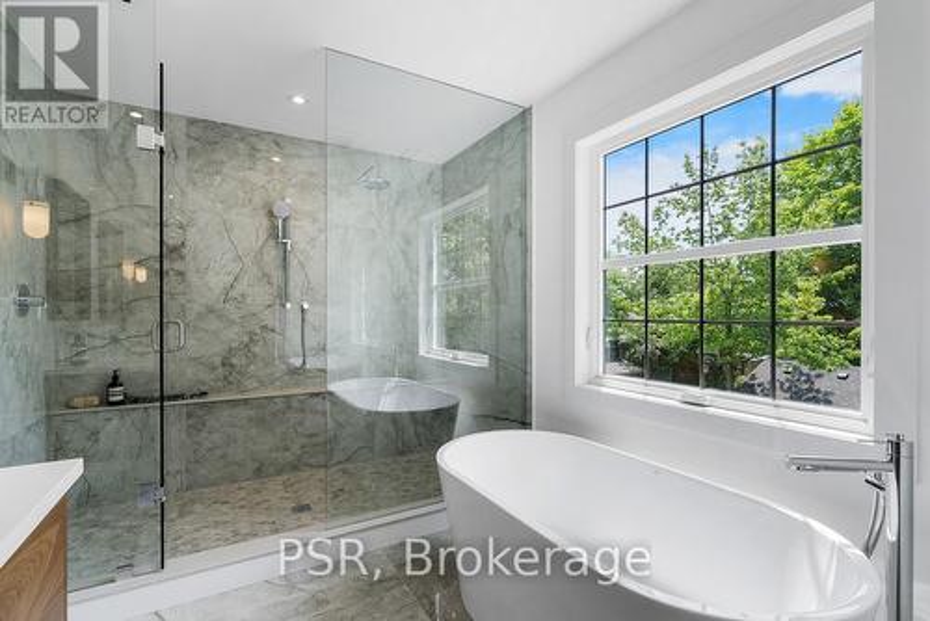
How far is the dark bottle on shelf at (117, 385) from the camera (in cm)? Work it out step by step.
Endpoints: (116, 369), (116, 404)
Physical size ≈ 16.3 cm
Size in the image = 404 - 369 = 35 px
Focal length ≈ 460 px
Distance from the camera = focal length · physical size / size in the image = 460 · 16.3 / 35 = 214.2 cm
